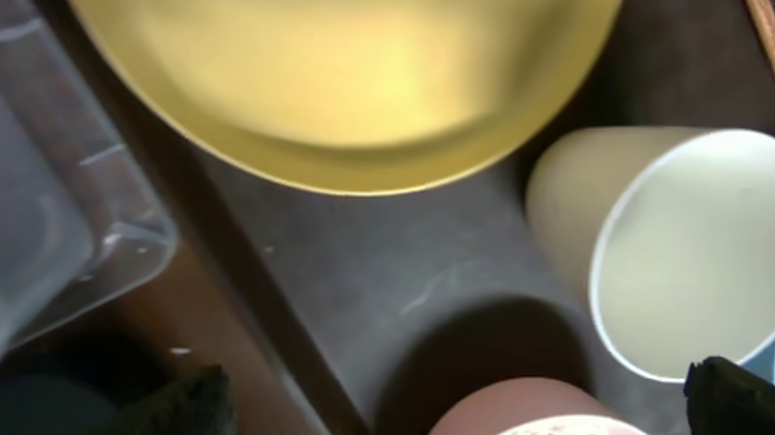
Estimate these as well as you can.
Q1. Which side of the gripper, from the camera's view, would a correct description put the cup on, left or right?
A1. right

Q2. If the camera pans left, does the cup leave the frame later or earlier than whatever is at the centre right now?
A2. earlier

